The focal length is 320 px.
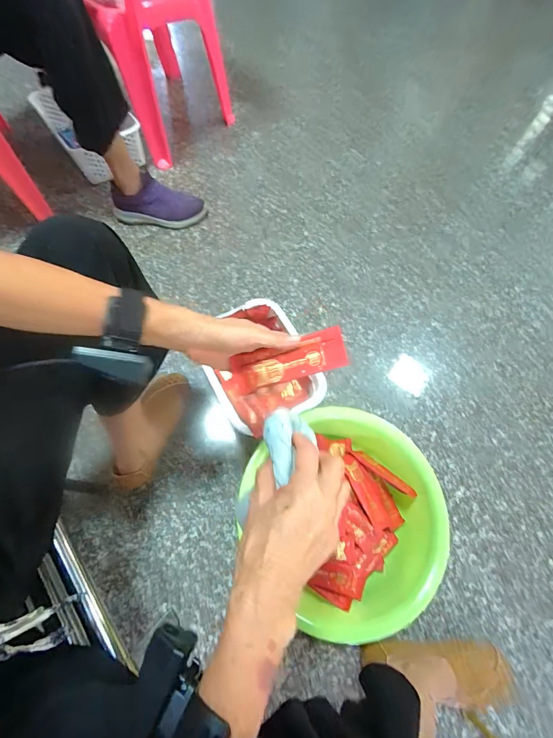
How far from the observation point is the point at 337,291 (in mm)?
809

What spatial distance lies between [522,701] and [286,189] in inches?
46.11

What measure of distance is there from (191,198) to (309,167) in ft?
1.210

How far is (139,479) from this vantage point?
0.633 m

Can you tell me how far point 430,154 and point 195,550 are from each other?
4.128 ft

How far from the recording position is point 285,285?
80.8 centimetres

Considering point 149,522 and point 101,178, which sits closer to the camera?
point 149,522

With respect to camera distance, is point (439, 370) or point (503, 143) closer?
point (439, 370)

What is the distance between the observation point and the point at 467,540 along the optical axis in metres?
0.601

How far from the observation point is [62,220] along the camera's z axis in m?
0.372

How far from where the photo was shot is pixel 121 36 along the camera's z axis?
2.491 ft

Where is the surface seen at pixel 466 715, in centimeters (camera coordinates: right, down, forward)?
(28.9, 52.7, 49.3)

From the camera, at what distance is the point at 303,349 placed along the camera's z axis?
0.381 m

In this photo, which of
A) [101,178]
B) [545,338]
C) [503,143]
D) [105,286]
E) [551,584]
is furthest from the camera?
[503,143]

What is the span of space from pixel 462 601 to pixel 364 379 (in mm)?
430

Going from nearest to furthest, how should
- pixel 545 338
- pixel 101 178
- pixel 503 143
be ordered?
pixel 545 338, pixel 101 178, pixel 503 143

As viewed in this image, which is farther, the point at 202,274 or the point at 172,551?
the point at 202,274

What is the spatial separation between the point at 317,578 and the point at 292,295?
587mm

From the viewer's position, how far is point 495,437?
67.5 cm

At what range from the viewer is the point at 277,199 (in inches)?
36.17

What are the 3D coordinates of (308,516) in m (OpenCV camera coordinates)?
(0.025, 0.115, 0.253)

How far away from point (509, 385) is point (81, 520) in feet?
2.999

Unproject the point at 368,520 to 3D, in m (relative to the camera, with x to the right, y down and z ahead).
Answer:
(0.159, 0.259, 0.557)
